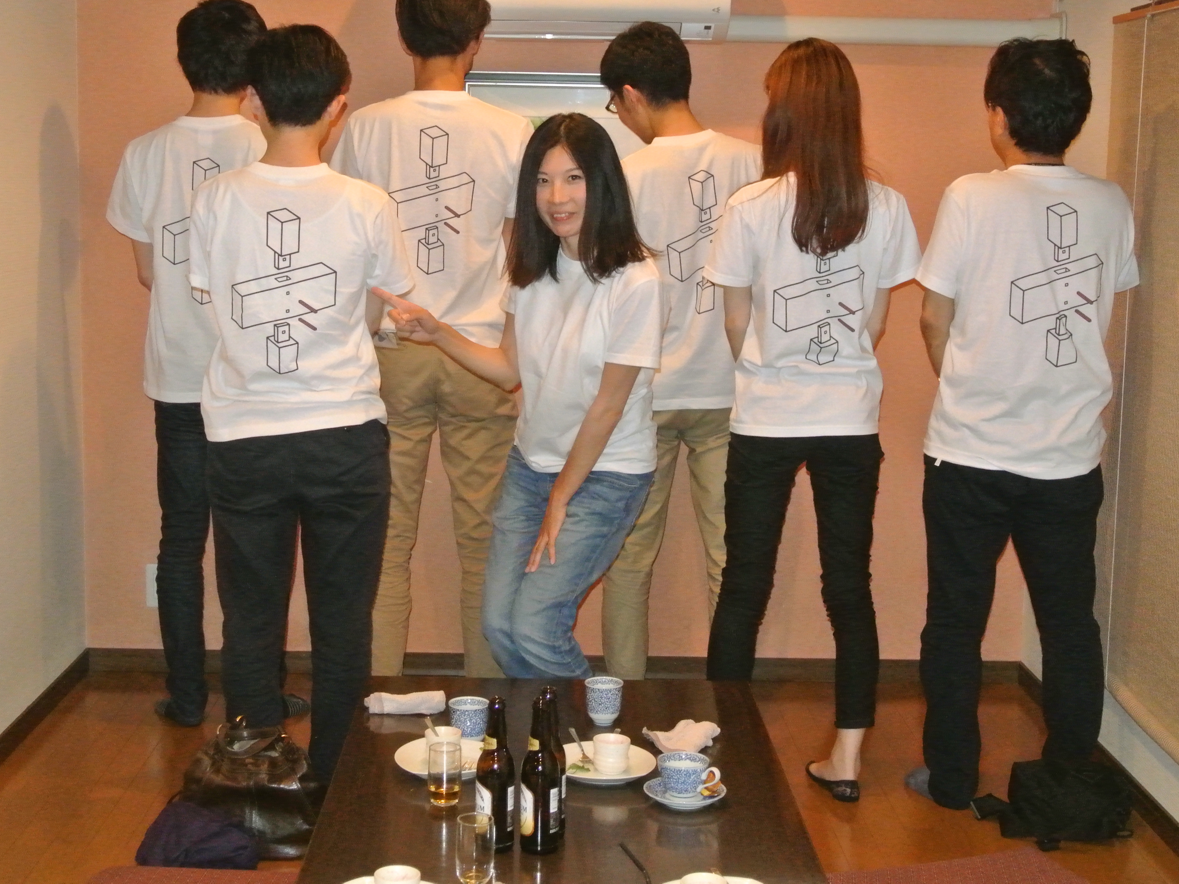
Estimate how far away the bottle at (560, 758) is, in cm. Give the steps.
Edges: (546, 686), (565, 826)
Actual span: about 21.6 cm
Span in the image = sqrt((565 - 546)^2 + (826 - 686)^2) = 141 px
Focal length: about 1870 px
Distance from the camera = focal length * actual span / span in the image = 1870 * 21.6 / 141 = 286.5 cm
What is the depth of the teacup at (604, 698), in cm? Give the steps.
Edges: (603, 676), (603, 726)
Actual span: about 9.3 cm
Span in the image = 726 - 676 = 50 px
Distance from the camera = focal length * actual span / span in the image = 1870 * 9.3 / 50 = 347.8 cm
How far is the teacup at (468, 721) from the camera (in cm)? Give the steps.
Edges: (468, 696), (468, 738)
Actual span: about 7.6 cm
Span in the image = 738 - 696 = 42 px
Distance from the camera = focal length * actual span / span in the image = 1870 * 7.6 / 42 = 338.4 cm
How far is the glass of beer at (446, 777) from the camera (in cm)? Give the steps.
Edges: (445, 740), (443, 807)
Actual span: about 10.8 cm
Span in the image = sqrt((445 - 443)^2 + (807 - 740)^2) = 67 px
Distance from the camera = focal length * actual span / span in the image = 1870 * 10.8 / 67 = 301.4 cm
